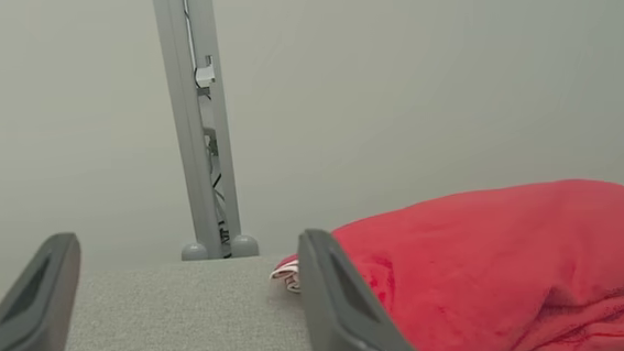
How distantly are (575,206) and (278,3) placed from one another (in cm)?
42.7

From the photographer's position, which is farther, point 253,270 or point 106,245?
point 106,245

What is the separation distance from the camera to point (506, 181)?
77.9 centimetres

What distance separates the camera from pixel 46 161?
0.699m

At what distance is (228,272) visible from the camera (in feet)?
1.392

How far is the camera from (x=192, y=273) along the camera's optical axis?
0.423 m

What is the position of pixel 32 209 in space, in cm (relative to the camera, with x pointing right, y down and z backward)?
(-40.1, 4.8, -72.0)

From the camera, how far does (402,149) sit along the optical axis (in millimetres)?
757

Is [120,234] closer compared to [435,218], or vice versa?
[435,218]

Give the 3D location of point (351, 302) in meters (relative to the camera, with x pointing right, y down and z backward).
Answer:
(0.006, 0.022, -0.096)

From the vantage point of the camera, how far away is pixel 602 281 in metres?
0.316

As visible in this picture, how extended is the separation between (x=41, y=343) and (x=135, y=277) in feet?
1.196

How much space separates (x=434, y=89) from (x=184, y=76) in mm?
313

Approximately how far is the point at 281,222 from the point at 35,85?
38.8cm

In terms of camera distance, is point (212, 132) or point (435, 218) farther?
point (212, 132)

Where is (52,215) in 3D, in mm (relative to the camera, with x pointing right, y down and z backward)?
(-373, 56, -726)

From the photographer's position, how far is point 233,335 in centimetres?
33.8

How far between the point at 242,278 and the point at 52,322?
0.337 meters

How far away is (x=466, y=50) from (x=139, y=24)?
0.400 metres

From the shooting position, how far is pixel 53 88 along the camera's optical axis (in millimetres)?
669

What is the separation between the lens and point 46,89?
66.8 centimetres
